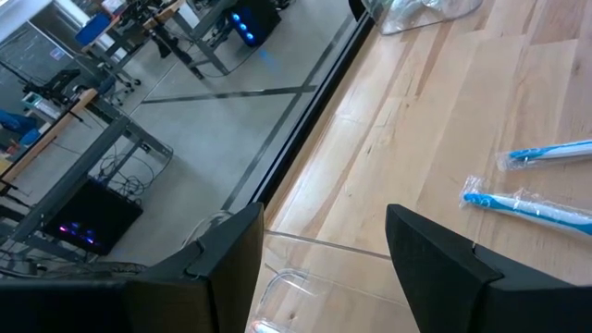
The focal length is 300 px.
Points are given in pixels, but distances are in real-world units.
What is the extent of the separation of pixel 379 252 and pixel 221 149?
2355mm

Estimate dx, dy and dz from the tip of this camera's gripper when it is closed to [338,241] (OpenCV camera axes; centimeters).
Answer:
(3.1, 5.6, 20.1)

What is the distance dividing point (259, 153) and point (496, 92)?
1891 mm

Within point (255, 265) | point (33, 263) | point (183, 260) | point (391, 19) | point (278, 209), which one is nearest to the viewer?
point (183, 260)

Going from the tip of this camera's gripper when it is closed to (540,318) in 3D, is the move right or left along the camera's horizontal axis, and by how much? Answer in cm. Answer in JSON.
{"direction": "right", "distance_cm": 2.8}

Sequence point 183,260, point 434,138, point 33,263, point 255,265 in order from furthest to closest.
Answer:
point 33,263, point 434,138, point 255,265, point 183,260

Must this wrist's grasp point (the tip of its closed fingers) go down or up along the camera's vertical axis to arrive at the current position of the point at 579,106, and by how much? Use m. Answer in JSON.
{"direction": "up", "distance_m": 0.073}

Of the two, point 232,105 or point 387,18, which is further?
point 232,105

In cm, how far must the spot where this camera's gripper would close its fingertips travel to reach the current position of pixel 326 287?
20.1

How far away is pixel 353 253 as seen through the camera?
0.961ft

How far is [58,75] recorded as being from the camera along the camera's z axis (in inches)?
103.84

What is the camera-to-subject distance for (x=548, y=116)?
26.6cm

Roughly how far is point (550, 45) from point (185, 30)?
3339 mm

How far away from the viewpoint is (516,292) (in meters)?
0.05

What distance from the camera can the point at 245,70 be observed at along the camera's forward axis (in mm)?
3240

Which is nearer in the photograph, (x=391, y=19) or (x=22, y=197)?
(x=391, y=19)

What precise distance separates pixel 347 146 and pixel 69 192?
2.77 meters

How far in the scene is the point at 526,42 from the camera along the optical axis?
0.33 m

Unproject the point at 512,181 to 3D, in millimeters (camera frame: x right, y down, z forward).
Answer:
(182, 11, 251)

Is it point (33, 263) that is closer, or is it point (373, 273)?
point (373, 273)

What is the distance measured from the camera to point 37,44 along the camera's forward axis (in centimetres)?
353.0

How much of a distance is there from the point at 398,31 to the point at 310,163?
0.26 meters

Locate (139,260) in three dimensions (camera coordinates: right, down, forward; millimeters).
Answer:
(-1180, 679, 2211)

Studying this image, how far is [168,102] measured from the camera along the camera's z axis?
4.10 meters

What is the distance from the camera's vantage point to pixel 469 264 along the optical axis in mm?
64

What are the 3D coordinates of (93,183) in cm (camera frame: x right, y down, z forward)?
(-166.6, 11.9, 242.4)

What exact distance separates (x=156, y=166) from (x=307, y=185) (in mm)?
3000
